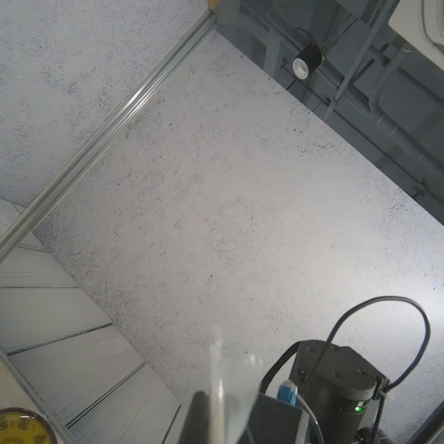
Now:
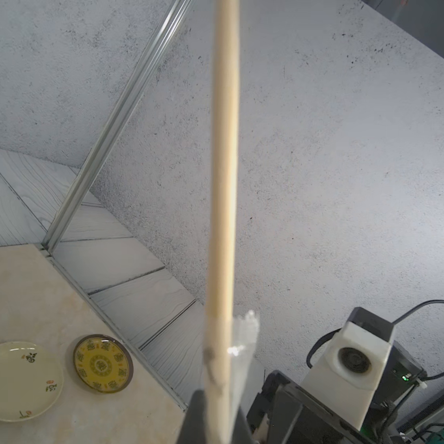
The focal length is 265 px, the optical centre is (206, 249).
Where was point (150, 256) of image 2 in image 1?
[96, 311]
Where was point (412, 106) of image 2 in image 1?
[348, 192]
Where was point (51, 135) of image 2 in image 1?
[0, 166]
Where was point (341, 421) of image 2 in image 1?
moved
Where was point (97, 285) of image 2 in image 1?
[22, 343]
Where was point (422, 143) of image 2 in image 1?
[358, 223]
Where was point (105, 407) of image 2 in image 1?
out of view
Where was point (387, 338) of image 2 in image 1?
moved
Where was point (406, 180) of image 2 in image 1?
[348, 253]
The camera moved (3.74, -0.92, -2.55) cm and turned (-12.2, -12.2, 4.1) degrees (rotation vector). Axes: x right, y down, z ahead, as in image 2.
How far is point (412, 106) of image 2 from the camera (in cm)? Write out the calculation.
Match in image 1: (348, 192)
Lens distortion: small, but non-square pixels can throw off triangulation
Depth ~ 53.9 cm
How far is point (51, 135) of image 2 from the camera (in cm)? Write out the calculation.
Match in image 1: (0, 166)
Lens distortion: small, but non-square pixels can throw off triangulation
Depth ~ 63.2 cm
